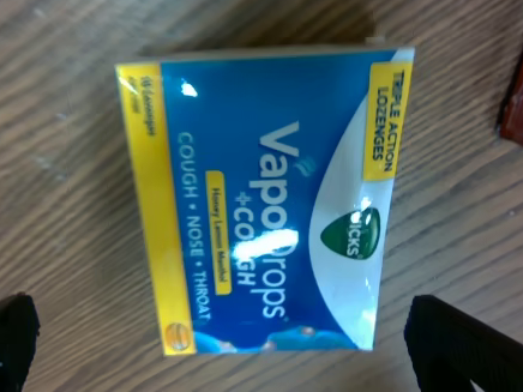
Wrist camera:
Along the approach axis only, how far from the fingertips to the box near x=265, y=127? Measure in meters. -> ~0.034 m
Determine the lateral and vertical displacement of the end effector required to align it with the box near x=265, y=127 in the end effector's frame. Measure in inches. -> right by 0.6 in and up by 1.5 in
